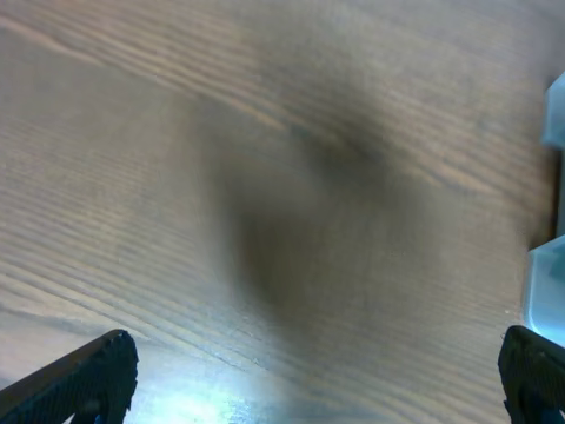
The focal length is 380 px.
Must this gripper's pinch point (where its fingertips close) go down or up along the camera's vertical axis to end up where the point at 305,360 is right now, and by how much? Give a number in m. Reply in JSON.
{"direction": "down", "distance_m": 0.070}

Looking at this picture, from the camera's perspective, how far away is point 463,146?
31.8 cm

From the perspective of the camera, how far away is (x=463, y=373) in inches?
10.54

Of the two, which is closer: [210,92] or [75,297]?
[75,297]

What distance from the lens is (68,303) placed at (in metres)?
0.267

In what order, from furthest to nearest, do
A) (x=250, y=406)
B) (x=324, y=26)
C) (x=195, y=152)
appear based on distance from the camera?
(x=324, y=26), (x=195, y=152), (x=250, y=406)

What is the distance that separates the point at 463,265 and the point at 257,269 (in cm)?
16.0

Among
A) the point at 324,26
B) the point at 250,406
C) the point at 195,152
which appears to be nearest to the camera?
the point at 250,406

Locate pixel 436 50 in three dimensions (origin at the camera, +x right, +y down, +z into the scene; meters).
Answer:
(0.142, -0.150, 0.343)

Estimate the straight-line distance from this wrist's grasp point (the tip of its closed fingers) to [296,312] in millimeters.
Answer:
182

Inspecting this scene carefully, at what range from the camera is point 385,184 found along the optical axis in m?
0.304

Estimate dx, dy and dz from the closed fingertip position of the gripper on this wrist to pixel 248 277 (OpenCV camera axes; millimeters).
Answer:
(-30, 13, 183)

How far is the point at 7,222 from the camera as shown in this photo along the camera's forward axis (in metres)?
0.279

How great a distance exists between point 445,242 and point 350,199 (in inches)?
3.26

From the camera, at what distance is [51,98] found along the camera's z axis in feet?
1.004

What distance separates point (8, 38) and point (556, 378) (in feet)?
1.326

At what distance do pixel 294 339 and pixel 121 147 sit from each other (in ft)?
0.631

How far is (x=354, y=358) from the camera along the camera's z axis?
26.7cm

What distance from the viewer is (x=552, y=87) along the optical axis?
1.088 ft

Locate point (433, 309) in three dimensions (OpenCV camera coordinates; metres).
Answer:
(0.114, 0.073, 0.279)

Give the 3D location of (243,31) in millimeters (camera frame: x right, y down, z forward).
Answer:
(-33, -157, 334)

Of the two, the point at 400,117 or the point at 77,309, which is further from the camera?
the point at 400,117

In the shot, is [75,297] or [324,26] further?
[324,26]

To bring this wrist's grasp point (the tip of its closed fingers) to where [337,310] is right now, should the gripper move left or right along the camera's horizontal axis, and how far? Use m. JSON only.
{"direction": "right", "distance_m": 0.034}

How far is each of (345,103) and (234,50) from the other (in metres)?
0.104

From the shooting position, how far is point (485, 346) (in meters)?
0.274

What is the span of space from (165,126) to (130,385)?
241 millimetres
